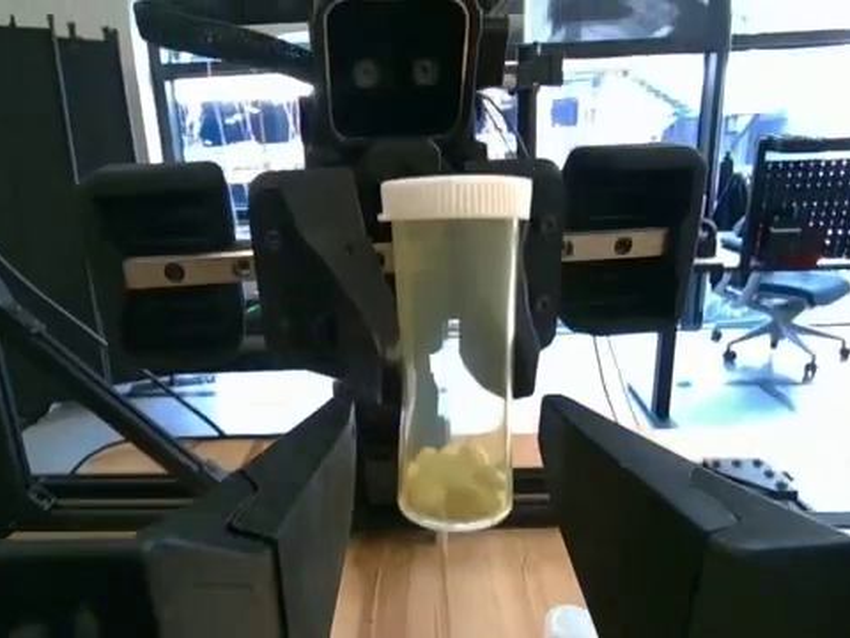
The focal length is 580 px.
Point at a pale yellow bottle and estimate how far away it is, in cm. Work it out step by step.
Pixel: (455, 213)
Endpoints: (455, 176), (455, 530)
Size in pixels = 530 − 176 = 354 px
Physical size ≈ 6.0 cm
Distance from the camera = focal length × physical size ÷ size in pixels = 580 × 6.0 ÷ 354 = 9.8 cm
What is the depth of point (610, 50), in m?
3.19
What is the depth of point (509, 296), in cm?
10.3
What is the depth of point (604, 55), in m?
3.20
